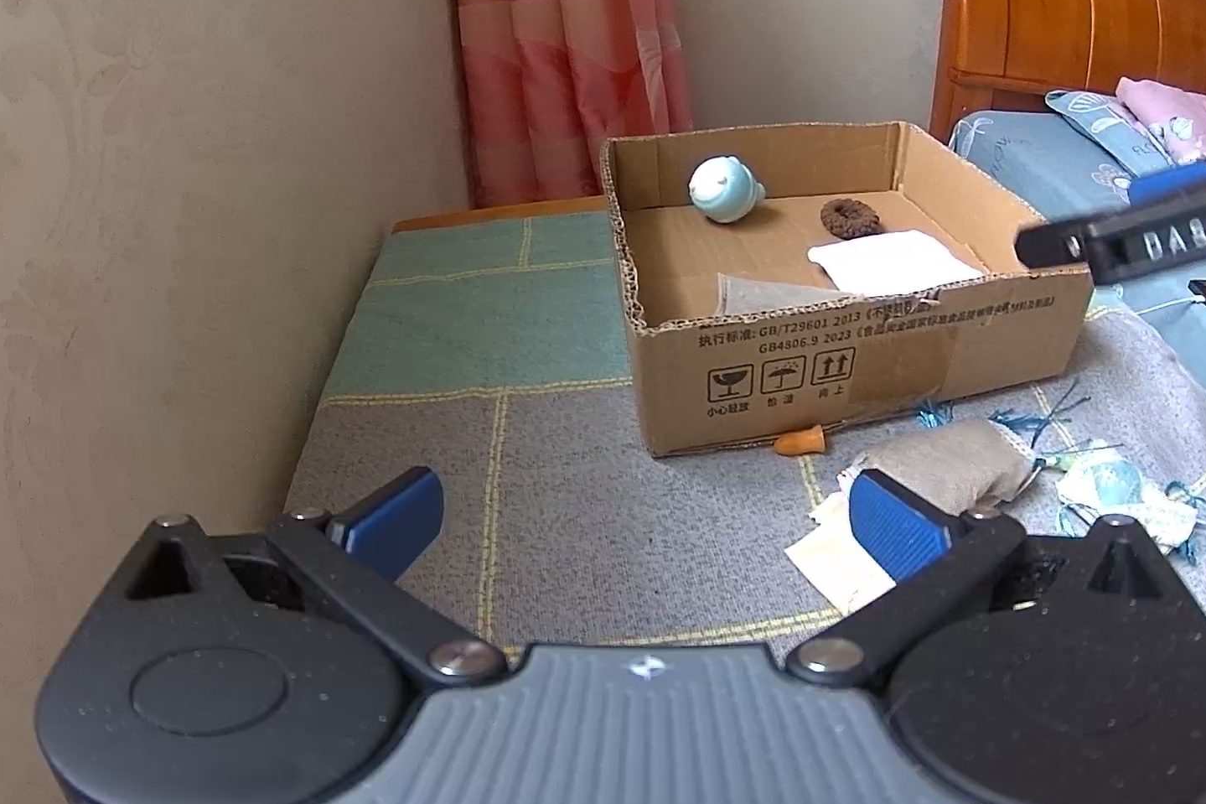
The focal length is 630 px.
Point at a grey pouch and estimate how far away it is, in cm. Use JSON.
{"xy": [963, 464], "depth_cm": 24.7}
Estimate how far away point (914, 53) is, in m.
1.21
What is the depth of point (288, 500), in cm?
27.5
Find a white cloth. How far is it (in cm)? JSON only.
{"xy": [893, 264], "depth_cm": 35.9}
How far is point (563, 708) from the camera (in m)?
0.05
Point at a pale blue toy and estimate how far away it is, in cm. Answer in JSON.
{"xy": [726, 192], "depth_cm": 42.4}
